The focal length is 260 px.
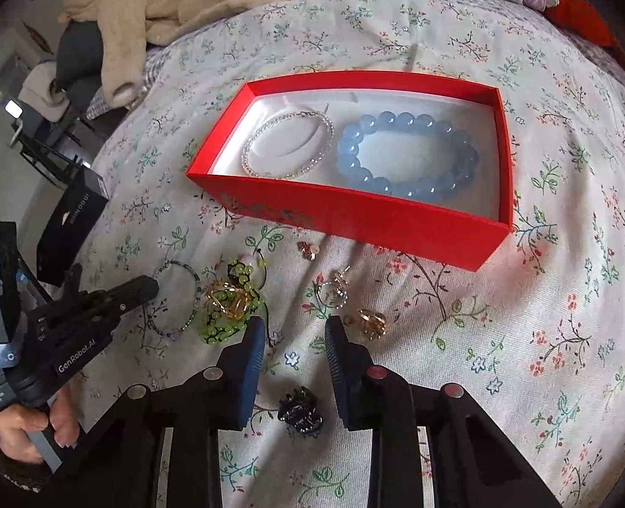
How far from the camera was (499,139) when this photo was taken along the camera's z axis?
0.095 m

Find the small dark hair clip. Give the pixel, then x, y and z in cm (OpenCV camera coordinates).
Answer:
(300, 407), at (-0.5, 7.9, 11.7)

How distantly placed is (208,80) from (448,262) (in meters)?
0.390

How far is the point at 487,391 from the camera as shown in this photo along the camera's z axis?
99mm

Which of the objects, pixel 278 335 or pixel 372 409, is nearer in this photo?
pixel 372 409

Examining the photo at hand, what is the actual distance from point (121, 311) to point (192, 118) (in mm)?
238

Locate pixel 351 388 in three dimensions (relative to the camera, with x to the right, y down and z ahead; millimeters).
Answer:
(13, 42, 73)

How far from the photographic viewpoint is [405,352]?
11.9 cm

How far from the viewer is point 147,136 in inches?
11.21

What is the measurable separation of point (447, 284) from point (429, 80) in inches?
4.61

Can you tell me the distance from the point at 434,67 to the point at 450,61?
0.127ft

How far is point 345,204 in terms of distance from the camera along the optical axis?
0.114 meters

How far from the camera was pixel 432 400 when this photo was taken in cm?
6.9

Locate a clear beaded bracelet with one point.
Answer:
(288, 144)

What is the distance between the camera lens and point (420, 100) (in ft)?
0.408

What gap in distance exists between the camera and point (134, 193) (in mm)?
242

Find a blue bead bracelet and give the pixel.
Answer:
(409, 155)

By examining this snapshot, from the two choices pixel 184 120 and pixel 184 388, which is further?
pixel 184 120

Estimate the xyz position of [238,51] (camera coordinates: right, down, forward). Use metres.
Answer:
(-0.127, -0.366, 0.345)

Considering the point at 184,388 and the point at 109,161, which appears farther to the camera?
the point at 109,161
